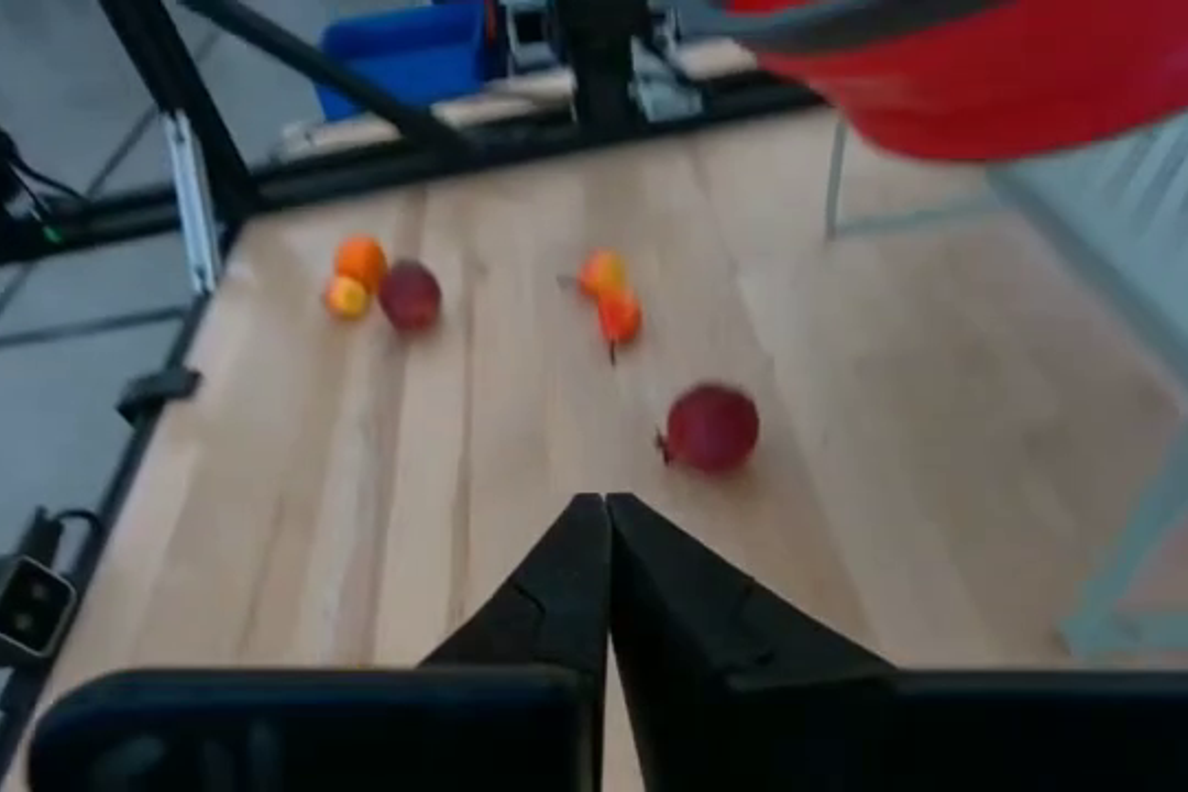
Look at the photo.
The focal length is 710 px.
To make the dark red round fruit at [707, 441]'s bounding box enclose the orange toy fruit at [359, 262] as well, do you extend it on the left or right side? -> left
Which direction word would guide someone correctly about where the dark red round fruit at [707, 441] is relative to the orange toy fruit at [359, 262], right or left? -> right
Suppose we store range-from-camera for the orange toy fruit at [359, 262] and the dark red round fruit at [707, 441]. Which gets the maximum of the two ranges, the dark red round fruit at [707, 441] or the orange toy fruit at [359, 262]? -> the orange toy fruit
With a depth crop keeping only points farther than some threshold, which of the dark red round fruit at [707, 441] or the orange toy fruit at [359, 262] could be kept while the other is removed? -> the orange toy fruit
